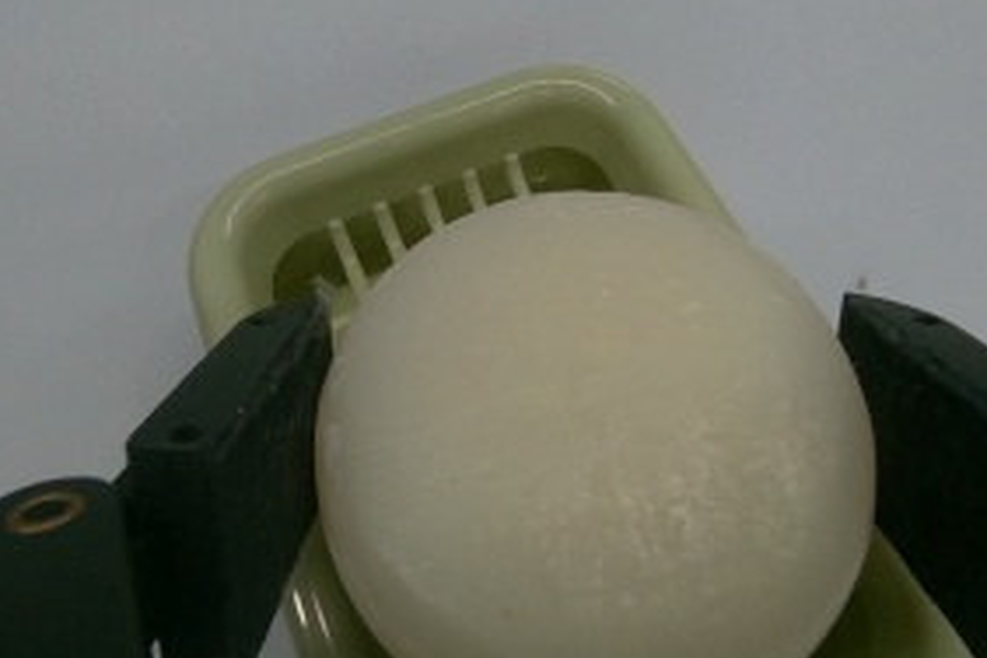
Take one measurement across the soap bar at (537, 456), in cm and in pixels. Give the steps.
True span ≈ 5.8 cm
Endpoints: (320, 456), (873, 456)
Apparent span = 873 - 320 = 553 px
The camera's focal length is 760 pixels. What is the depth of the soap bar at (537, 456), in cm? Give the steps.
Depth = focal length × true span / apparent span = 760 × 5.8 / 553 = 8.0 cm
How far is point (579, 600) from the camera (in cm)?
6.8
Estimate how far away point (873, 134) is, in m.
0.170
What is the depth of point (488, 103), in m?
0.134
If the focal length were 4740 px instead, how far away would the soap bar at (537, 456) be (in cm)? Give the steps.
Depth = focal length × true span / apparent span = 4740 × 5.8 / 553 = 49.7 cm
